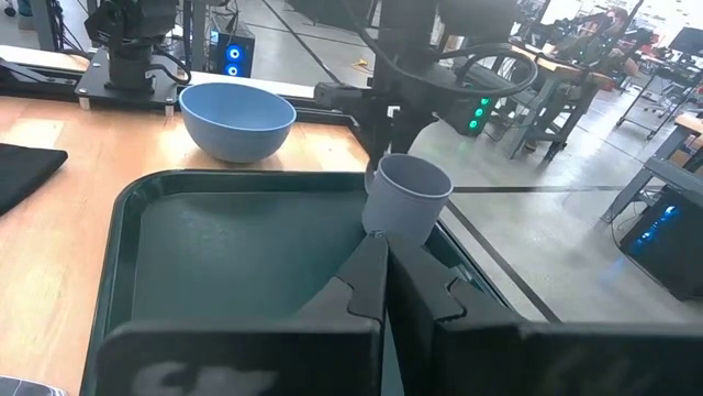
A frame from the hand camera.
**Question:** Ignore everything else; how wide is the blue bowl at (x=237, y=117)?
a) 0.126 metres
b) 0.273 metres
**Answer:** a) 0.126 metres

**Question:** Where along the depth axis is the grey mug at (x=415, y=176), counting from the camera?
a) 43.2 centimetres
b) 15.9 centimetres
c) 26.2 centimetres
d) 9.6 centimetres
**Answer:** a) 43.2 centimetres

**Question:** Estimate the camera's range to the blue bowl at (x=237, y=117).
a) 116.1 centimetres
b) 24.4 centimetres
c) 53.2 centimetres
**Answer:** c) 53.2 centimetres

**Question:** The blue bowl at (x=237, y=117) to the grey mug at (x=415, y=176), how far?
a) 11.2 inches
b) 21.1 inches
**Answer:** a) 11.2 inches

